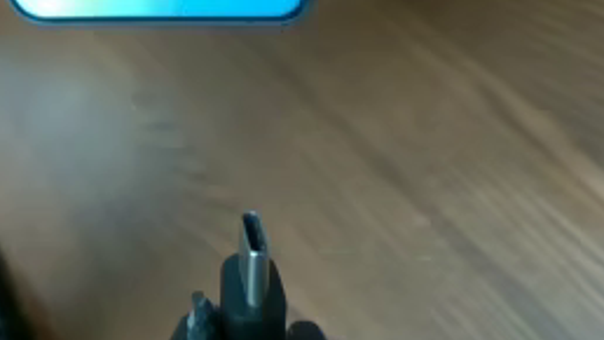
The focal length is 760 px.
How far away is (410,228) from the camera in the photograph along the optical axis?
1.374ft

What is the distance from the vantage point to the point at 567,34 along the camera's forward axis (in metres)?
0.38

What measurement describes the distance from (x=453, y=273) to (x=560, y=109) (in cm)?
9.9

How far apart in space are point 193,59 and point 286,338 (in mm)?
473

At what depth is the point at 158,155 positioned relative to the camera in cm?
54.8

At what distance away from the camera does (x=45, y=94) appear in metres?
0.65

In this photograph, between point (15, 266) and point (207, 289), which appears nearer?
point (207, 289)

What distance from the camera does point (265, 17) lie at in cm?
16.7

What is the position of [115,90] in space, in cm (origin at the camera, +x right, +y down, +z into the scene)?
(-14.6, -6.3, 59.0)

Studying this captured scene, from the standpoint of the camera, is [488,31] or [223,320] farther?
[488,31]

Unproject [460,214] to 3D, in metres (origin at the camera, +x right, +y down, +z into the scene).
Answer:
(0.082, 0.022, 0.404)

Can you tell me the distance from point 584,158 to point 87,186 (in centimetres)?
37.4

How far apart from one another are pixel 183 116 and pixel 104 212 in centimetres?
10.0

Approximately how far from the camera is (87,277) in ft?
1.87

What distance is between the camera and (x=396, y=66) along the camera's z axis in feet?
1.45

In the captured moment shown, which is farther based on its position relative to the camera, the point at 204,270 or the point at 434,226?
the point at 204,270

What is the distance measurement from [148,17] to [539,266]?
0.867 ft

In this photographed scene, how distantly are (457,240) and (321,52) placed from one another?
14.8 centimetres

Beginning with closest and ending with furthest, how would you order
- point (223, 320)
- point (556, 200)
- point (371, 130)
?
point (223, 320) → point (556, 200) → point (371, 130)

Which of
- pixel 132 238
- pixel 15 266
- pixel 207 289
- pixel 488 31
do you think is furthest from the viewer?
pixel 15 266

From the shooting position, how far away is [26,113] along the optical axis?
0.66m

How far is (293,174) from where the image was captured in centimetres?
47.2

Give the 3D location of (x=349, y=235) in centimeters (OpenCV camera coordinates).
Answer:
(2.7, 3.6, 44.2)
